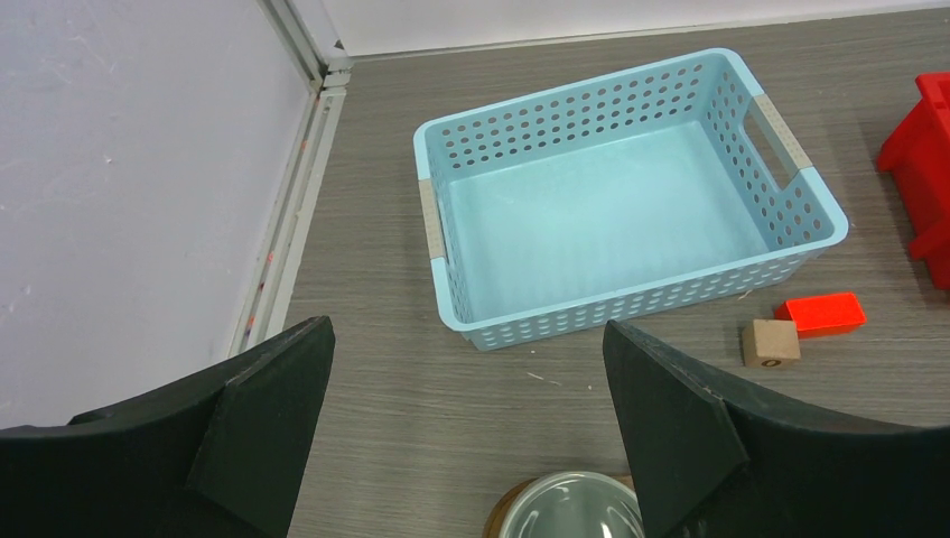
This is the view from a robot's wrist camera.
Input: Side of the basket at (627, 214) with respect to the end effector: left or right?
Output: That's right.
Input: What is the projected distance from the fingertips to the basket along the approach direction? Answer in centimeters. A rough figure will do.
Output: Something like 25 cm.
